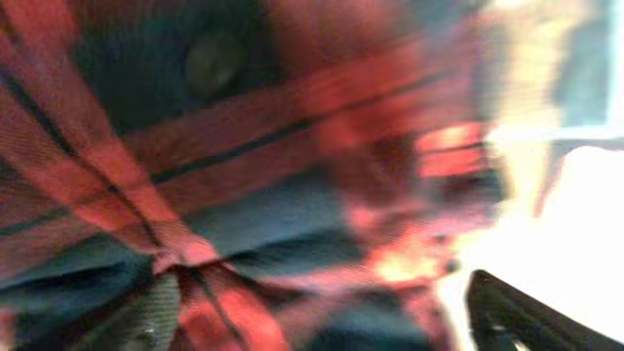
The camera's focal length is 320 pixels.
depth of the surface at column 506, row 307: 7.5 cm.
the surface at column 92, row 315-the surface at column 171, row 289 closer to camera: The surface at column 92, row 315.
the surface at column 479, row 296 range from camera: 8.8 cm.
